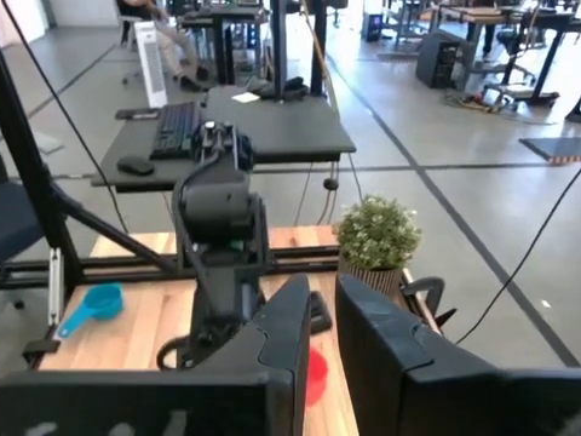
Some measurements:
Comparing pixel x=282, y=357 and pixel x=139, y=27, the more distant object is pixel x=139, y=27.
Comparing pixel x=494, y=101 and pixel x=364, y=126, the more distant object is pixel x=494, y=101.
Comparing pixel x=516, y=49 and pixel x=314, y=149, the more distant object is pixel x=516, y=49.
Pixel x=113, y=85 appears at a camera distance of 15.0 ft.
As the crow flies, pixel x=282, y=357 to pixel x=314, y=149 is 3.7 ft.
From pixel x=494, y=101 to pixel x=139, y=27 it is 14.0 ft.
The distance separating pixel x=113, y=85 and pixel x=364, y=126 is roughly 9.7 ft.
